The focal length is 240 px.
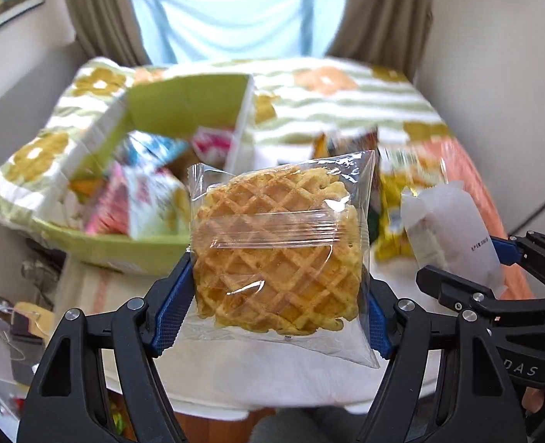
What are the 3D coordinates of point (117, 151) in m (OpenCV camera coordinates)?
(-0.244, -0.102, 0.305)

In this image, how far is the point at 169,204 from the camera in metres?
0.232

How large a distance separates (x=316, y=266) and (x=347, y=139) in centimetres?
26.6

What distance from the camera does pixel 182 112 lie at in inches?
15.22

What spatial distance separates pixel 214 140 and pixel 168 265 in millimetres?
220

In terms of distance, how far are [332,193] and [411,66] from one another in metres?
1.470

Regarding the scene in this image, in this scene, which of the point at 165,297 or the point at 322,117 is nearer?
the point at 165,297

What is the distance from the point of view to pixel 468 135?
2.379 feet

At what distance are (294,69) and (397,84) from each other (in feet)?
1.671

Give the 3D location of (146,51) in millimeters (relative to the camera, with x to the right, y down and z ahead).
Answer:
(-825, -1062, 1077)

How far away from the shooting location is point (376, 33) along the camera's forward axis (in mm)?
923

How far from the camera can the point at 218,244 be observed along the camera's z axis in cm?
10.6

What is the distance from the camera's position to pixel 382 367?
21.4cm

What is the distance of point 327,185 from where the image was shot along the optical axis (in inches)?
4.04

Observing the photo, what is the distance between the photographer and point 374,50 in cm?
101.9

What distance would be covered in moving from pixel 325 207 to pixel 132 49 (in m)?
1.666

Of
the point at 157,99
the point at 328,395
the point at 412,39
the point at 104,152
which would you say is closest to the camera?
the point at 328,395

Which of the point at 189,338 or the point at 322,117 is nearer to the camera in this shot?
the point at 189,338

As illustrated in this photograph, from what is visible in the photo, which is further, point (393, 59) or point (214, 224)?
point (393, 59)

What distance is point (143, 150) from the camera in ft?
1.001

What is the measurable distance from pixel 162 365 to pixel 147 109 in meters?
0.419

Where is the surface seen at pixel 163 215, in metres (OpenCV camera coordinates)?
(-0.111, -0.005, 0.226)

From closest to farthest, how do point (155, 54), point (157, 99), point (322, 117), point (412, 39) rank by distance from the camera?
1. point (157, 99)
2. point (322, 117)
3. point (412, 39)
4. point (155, 54)
